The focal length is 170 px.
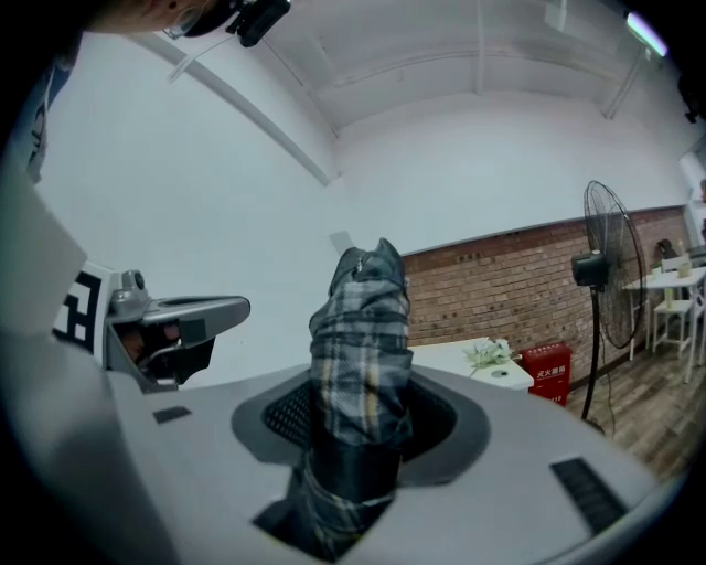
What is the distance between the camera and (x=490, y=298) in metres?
1.05

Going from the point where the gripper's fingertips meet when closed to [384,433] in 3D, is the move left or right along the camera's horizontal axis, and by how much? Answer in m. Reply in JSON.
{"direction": "right", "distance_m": 0.021}

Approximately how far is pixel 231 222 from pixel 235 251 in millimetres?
122

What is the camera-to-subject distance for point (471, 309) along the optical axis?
3.621 ft

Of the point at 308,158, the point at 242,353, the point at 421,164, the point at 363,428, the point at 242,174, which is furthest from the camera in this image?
the point at 421,164

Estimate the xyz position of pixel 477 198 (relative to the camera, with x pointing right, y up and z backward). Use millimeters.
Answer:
(893, 621, -1012)

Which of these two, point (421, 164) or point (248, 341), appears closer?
point (248, 341)

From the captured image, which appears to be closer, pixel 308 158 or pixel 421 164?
pixel 308 158

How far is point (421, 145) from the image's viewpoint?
3.966 feet

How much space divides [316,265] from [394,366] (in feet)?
3.32

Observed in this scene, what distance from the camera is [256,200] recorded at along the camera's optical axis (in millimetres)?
683

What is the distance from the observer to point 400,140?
1.29 metres

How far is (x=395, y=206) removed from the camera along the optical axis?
1.26 m

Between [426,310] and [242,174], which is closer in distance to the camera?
[242,174]

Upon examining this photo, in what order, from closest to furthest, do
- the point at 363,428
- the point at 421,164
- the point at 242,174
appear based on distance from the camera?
1. the point at 363,428
2. the point at 242,174
3. the point at 421,164

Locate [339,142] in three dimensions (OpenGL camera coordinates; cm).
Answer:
(-21.0, 159.0, -158.7)

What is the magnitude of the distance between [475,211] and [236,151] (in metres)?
1.51

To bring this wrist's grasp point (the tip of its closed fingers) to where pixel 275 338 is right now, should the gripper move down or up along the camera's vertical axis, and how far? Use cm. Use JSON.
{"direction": "down", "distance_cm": 19.2}

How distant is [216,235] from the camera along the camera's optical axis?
0.49 m

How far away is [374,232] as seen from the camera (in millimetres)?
1313

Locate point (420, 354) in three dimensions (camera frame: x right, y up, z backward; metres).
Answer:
(0.381, -0.444, -0.921)

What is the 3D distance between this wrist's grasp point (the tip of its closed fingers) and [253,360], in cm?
62.5

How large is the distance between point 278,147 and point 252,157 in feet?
1.00

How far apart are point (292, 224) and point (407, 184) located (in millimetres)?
975

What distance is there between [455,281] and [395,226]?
630 mm

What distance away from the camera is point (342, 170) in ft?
4.96

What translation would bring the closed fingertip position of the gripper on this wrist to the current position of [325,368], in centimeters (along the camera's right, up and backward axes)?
(-0.9, 0.8, 2.7)
